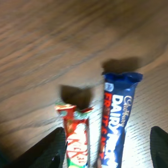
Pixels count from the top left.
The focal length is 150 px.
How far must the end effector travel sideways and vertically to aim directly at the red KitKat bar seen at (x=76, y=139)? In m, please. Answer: left 0.031 m, then down 0.048 m
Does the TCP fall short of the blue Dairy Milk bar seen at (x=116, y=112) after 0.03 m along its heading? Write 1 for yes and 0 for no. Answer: 1
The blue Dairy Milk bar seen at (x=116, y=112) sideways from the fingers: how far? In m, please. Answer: right 0.011 m
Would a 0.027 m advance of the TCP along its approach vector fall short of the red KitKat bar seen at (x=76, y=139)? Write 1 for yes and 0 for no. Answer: 1
